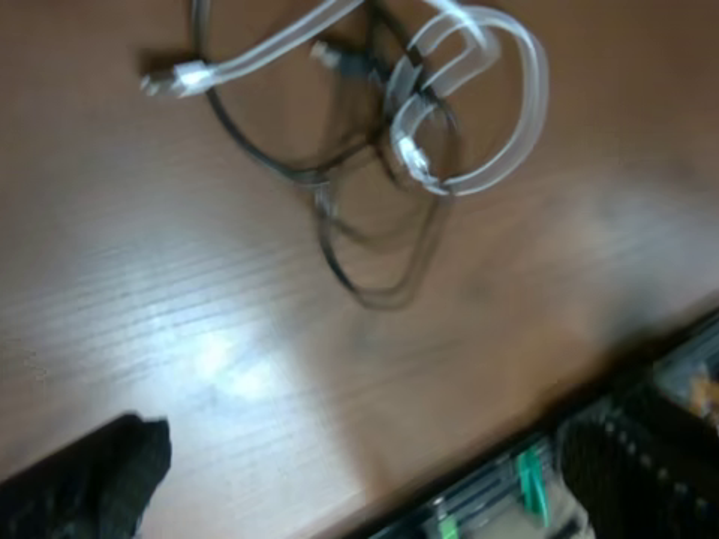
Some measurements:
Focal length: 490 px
Operator: Identify whichever of the surface at x=463, y=418 and the surface at x=442, y=279 lies farther from the camera.
Robot: The surface at x=463, y=418
Operator: Tell me which of the surface at x=240, y=342 and the surface at x=599, y=464 sits nearer to the lens.
Robot: The surface at x=599, y=464
Operator: Estimate the true distance between the surface at x=240, y=342 and the surface at x=164, y=421. No need to be exact.
Robot: 0.06 meters
Operator: Is it more than 0.2 meters from the camera to the surface at x=164, y=421? (yes/no)
Robot: Yes
Operator: does the surface at x=408, y=210 exceed 0.6 meters in distance from the camera
(yes/no)
Robot: No
